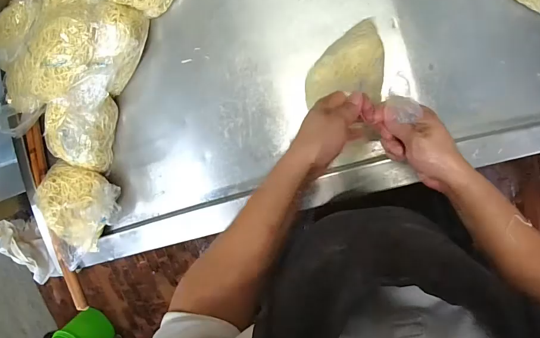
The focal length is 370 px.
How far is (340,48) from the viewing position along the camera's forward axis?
510mm

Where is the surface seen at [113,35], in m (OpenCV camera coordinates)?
(-0.287, -0.239, 0.584)

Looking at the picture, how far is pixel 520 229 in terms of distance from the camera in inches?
13.41

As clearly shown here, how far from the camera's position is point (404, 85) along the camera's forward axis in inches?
22.21

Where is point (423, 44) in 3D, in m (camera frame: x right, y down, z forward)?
(0.252, -0.221, 0.566)

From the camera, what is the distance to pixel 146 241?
692mm

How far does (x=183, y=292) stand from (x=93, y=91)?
40.4 cm

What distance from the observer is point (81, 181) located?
2.147 ft

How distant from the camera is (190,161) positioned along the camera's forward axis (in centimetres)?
69.0

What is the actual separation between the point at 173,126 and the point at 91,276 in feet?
4.227

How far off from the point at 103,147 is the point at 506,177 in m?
1.480

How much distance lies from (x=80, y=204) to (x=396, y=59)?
2.046 feet

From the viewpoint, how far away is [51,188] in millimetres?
646

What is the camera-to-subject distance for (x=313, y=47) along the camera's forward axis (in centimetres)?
60.2

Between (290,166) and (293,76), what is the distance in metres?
0.252

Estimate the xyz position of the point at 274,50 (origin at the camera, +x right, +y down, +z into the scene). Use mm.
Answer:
(3, -205, 618)

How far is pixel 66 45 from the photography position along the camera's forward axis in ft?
1.806

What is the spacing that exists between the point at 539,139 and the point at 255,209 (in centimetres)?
52.4
